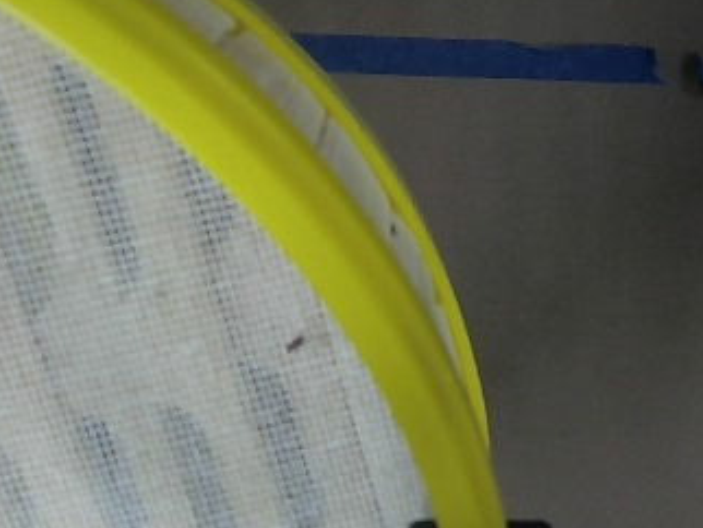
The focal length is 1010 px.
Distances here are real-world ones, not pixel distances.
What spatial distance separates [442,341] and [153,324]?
0.170 ft

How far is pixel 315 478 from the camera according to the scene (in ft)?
0.523

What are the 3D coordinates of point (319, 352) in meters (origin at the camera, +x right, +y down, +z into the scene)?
(-0.005, 0.013, 0.152)

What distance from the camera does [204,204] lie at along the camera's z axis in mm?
146

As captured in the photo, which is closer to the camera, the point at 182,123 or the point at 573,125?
the point at 182,123

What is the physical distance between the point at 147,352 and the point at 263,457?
0.079 feet

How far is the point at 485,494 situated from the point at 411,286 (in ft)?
0.089

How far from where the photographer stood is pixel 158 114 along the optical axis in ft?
0.351

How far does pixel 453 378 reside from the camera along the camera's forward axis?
0.400 ft

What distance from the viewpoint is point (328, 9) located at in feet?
0.839

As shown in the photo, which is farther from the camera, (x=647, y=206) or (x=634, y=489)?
(x=634, y=489)

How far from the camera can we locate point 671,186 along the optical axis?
0.272m

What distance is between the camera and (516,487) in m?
0.306

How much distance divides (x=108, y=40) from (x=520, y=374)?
0.686ft

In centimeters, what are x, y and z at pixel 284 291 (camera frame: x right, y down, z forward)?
(-1.0, 0.4, 15.0)

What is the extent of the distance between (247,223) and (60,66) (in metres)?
0.034

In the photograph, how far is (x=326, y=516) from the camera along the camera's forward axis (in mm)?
161

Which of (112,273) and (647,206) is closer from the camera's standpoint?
(112,273)

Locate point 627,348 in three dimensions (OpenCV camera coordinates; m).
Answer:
(0.080, 0.024, 0.290)

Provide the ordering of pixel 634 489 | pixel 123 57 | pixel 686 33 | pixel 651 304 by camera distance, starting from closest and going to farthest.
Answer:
pixel 123 57, pixel 686 33, pixel 651 304, pixel 634 489

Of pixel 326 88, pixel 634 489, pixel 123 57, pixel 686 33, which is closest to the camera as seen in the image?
pixel 123 57

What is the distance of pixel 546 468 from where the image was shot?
30.4 centimetres
